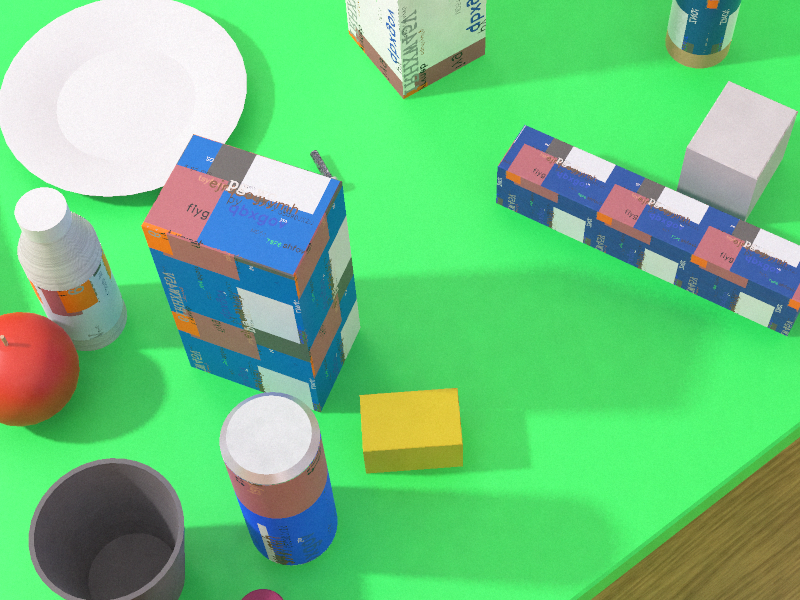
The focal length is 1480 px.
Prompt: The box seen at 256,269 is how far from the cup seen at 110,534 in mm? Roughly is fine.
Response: I get 205 mm.

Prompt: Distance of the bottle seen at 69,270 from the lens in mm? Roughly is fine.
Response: 870 mm, roughly.

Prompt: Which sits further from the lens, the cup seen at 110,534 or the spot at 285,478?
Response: The cup seen at 110,534 is more distant.

